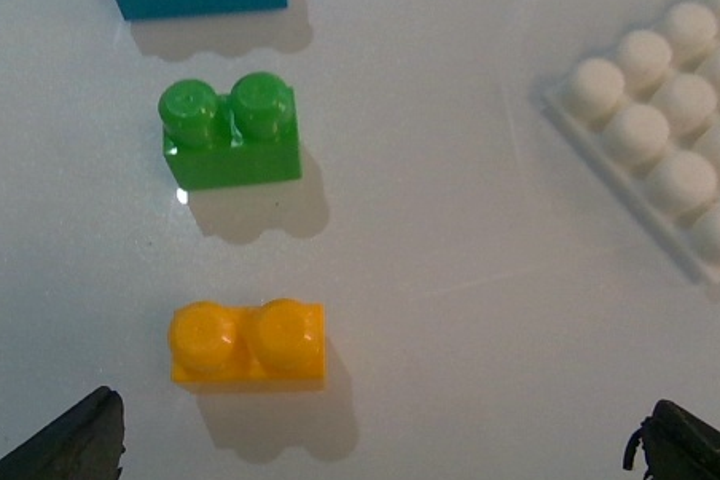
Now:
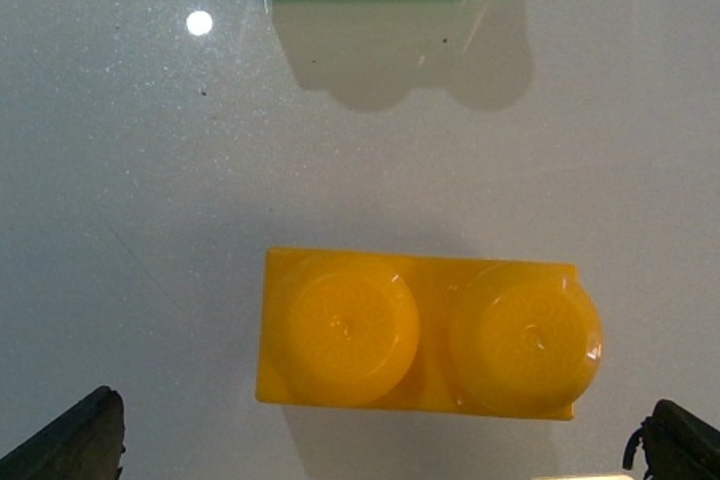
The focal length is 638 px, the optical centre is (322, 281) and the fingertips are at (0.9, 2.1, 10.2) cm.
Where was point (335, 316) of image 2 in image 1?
[195, 327]
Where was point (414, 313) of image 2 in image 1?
[231, 323]
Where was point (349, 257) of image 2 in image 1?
[204, 303]
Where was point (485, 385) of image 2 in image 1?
[264, 353]
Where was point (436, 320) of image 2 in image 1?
[251, 331]
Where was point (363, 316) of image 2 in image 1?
[207, 326]
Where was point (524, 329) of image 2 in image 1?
[277, 326]
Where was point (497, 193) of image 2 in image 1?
[312, 278]
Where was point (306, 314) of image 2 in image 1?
[183, 328]
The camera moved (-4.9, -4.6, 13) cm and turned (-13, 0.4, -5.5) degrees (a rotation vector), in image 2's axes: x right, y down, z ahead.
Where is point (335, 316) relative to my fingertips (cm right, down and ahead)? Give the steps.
Match in image 1: (195, 327)
Lens distortion: small
Without the rotation = (195, 327) rotated by (13, -0.4, 5.5) degrees = (192, 169)
Shift in y = 169 − 316 = -147 px
Pixels from centre = 169 − 281 = -112 px
Depth = (focal length × move down − pixels from centre × move ahead) / shift = (638 × (-4.6) − (-112) × 13) / (-147) = (-2934.8 − (-1456)) / (-147) = -1478.8 / (-147) = 10.1 cm
Right of the camera = (x − centre x) × depth / focal length = (335 − 322) × 10.1 / 638 = 0.2 cm
Down from the camera = (y − centre y) × depth / focal length = (316 − 281) × 10.1 / 638 = 0.6 cm
From the fingertips = (right, down, depth) − fingertips = (0.2, 0.6, 10.1) − (0.9, 2.1, 10.2) = (-0.7, -1.5, -0.1) cm
Between the fingers? maybe
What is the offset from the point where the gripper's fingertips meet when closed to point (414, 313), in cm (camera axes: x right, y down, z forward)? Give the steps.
Match in image 1: (231, 323)
Lens distortion: small
Without the rotation = (231, 323) rotated by (13, -0.4, 5.5) degrees = (229, 168)
Shift in x = 229 − 414 = -185 px
Pixels from centre = 229 − 322 = -93 px
Depth = (focal length × move right − pixels from centre × move ahead) / shift = (638 × (-4.9) − (-93) × 13) / (-185) = (-3126.2 − (-1209)) / (-185) = -1917.2 / (-185) = 10.4 cm
Right of the camera = (x − centre x) × depth / focal length = (414 − 322) × 10.4 / 638 = 1.5 cm
Down from the camera = (y − centre y) × depth / focal length = (313 − 281) × 10.4 / 638 = 0.5 cm
From the fingertips = (right, down, depth) − fingertips = (1.5, 0.5, 10.4) − (0.9, 2.1, 10.2) = (0.6, -1.6, 0.2) cm
Between the fingers? maybe
